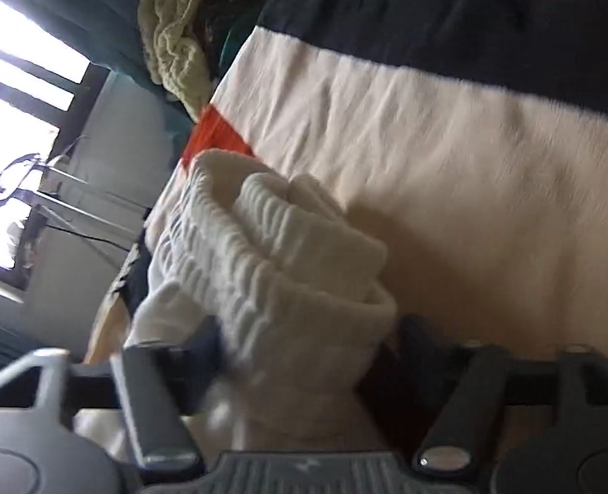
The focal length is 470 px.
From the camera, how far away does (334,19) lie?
39.9cm

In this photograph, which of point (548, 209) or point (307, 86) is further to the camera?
point (307, 86)

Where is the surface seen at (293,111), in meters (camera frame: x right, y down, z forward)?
(-0.009, -0.118, 0.397)

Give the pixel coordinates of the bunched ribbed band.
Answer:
[290, 276]

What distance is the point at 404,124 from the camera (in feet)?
0.807

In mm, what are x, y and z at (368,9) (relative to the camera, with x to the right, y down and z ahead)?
(53, -197, 355)

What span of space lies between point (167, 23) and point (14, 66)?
30.90 inches

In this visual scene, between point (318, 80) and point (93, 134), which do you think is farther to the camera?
point (93, 134)

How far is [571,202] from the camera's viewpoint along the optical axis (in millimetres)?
141

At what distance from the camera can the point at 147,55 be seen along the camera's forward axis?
4.732ft

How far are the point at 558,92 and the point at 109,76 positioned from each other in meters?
1.740

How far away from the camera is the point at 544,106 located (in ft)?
0.542

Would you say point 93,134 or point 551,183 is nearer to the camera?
point 551,183

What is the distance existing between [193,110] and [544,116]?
1254 mm

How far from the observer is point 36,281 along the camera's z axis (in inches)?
70.42

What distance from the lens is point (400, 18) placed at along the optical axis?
297mm

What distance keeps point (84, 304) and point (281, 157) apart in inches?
70.54

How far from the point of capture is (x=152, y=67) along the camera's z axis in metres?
1.437
